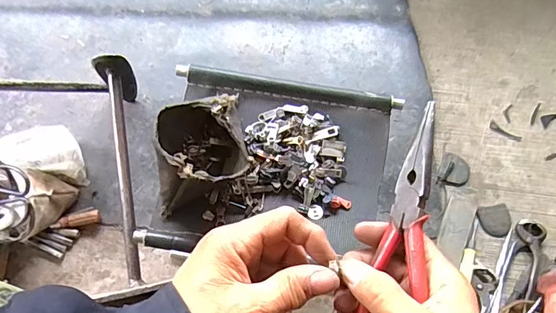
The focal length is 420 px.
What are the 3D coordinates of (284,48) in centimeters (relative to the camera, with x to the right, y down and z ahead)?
(1.2, -20.4, 80.0)

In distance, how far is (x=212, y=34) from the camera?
2.646ft

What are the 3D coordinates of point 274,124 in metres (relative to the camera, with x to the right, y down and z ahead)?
(-0.005, -0.039, 0.516)

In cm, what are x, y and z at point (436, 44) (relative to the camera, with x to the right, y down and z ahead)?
(30.3, -21.3, 81.3)

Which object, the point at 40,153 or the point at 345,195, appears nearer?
the point at 345,195

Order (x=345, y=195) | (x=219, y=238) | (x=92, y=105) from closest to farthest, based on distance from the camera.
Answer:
(x=219, y=238) → (x=345, y=195) → (x=92, y=105)

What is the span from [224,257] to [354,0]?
71.3 centimetres

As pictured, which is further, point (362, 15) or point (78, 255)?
point (362, 15)

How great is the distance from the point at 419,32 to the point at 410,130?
0.21m

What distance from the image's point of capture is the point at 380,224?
299 millimetres

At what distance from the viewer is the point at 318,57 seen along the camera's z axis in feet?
2.61

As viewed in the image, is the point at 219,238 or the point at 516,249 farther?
the point at 516,249

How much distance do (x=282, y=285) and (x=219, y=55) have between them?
60.8cm

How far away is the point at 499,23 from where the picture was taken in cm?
83.1

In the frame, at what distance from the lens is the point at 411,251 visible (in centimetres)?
27.6

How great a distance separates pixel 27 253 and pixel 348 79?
63.3 cm

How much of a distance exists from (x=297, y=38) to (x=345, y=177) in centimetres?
38.4

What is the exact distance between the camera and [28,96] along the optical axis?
746 mm

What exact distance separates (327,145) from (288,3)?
0.43 metres

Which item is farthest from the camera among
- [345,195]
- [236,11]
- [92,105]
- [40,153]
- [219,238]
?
[236,11]

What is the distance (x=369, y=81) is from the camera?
78.4 cm

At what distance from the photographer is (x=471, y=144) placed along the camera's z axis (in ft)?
2.48

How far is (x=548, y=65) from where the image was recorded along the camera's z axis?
79.8 cm
